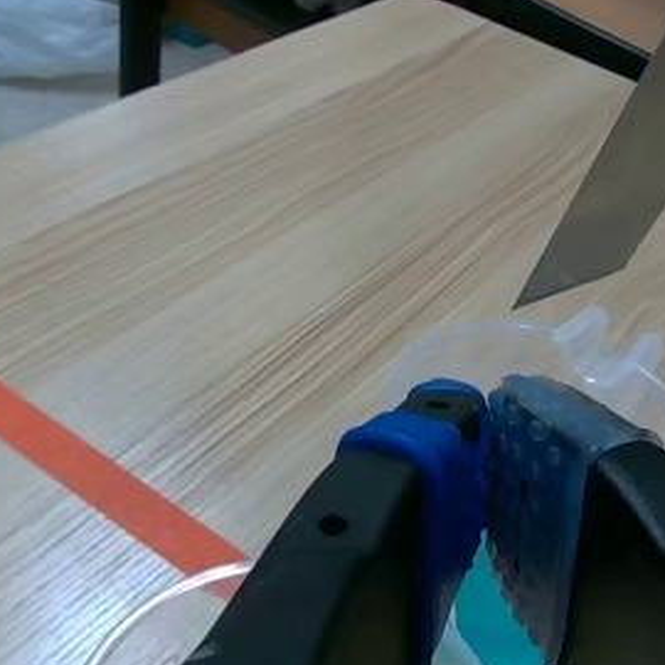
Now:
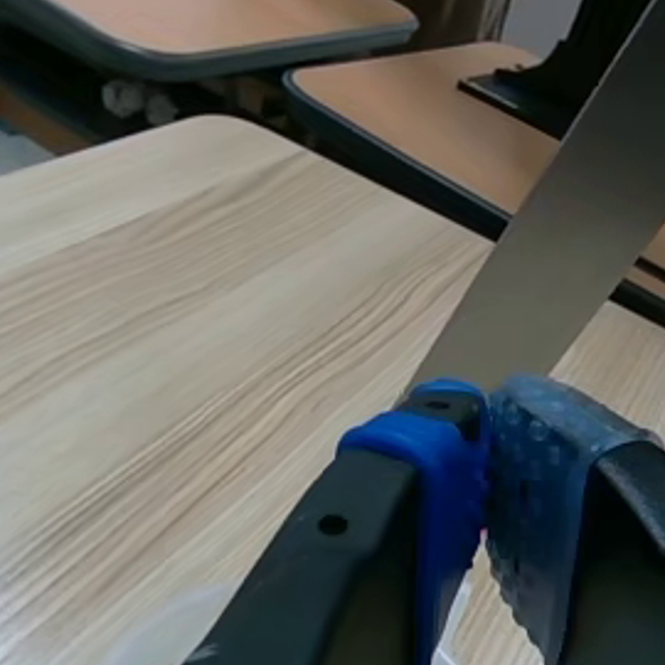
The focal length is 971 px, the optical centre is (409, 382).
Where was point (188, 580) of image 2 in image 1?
[419, 363]
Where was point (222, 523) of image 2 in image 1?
[442, 323]
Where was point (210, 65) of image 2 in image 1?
out of view
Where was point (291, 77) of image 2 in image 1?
out of view
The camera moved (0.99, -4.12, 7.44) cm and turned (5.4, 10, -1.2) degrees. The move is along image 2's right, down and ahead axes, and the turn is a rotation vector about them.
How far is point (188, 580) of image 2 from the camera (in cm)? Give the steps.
Same point in image 1: (419, 363)
Lens distortion: small
Without the rotation = (419, 363) rotated by (-5.4, -10, 1.2) degrees = (247, 454)
Shift in y = 454 - 580 = -126 px
Pixels from centre = 454 - 382 = 72 px
Depth = (focal length * move down - pixels from centre * move ahead) / shift = (971 * (-4.12) - 72 * 7.44) / (-126) = (-4000.52 - 535.68) / (-126) = -4536.2 / (-126) = 36.0 cm
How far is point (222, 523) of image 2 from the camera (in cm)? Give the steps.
Same point in image 1: (442, 323)
Lens distortion: small
Without the rotation = (442, 323) rotated by (-5.4, -10, 1.2) degrees = (272, 414)
Shift in y = 414 - 523 = -109 px
Pixels from centre = 414 - 382 = 32 px
Depth = (focal length * move down - pixels from centre * move ahead) / shift = (971 * (-4.12) - 32 * 7.44) / (-109) = (-4000.52 - 238.08) / (-109) = -4238.6 / (-109) = 38.9 cm
